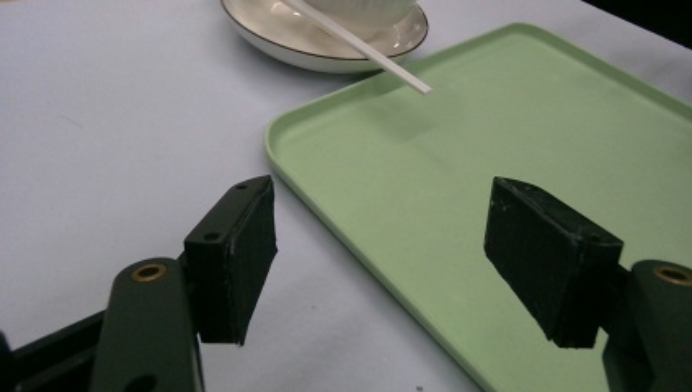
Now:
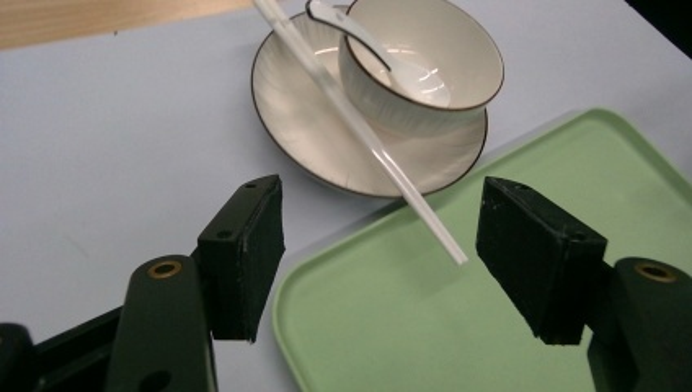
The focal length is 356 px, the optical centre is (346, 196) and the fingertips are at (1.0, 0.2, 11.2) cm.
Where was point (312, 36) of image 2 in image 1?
out of view
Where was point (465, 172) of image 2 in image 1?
[417, 42]
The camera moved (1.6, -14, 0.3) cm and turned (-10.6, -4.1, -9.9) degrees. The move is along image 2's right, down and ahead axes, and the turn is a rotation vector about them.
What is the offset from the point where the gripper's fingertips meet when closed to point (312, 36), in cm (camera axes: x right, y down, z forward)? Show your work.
In image 1: out of view, so can't triangulate
Estimated depth ≈ 29.1 cm
Right of the camera = (x - centre x) * depth / focal length = (312 - 346) * 29.1 / 356 = -2.8 cm
Down from the camera = (y - centre y) * depth / focal length = (36 - 196) * 29.1 / 356 = -13.1 cm
Offset = (right, down, depth) - fingertips = (-2.8, -13.1, 29.1) - (1.0, 0.2, 11.2) = (-3.8, -13.3, 17.9) cm
If I closed now, would that point be between the fingertips? no
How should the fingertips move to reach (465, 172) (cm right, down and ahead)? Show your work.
In image 1: (417, 42)
Lens distortion: small
Corrected for the turn = (417, 42) rotated by (10.6, 4.1, 9.9) degrees = (488, -29)
Disparity in y = -29 - 172 = -201 px
Pixels from centre = -29 - 196 = -225 px
Depth = (focal length * move down - pixels from centre * move ahead) / disparity = (356 * (-14) - (-225) * 0.3) / (-201) = (-4984 - (-67.5)) / (-201) = -4916.5 / (-201) = 24.5 cm
Right of the camera = (x - centre x) * depth / focal length = (465 - 346) * 24.5 / 356 = 8.2 cm
Down from the camera = (y - centre y) * depth / focal length = (172 - 196) * 24.5 / 356 = -1.7 cm
Offset = (right, down, depth) - fingertips = (8.2, -1.7, 24.5) - (1.0, 0.2, 11.2) = (7.2, -1.9, 13.3) cm
If I closed now, would that point be between the fingertips? no
